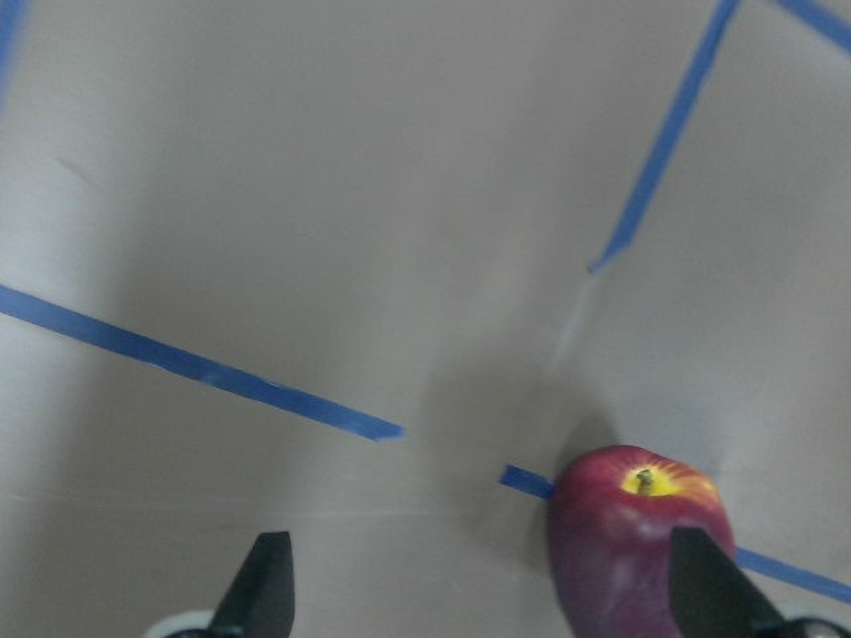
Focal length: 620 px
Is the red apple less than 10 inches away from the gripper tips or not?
yes
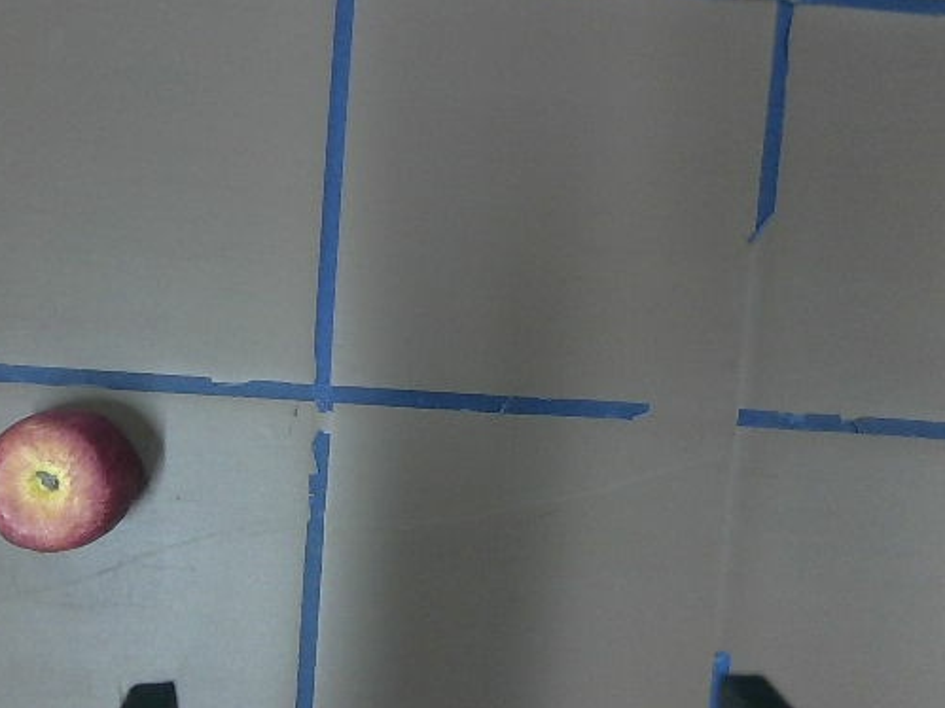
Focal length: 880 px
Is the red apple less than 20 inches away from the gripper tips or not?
yes
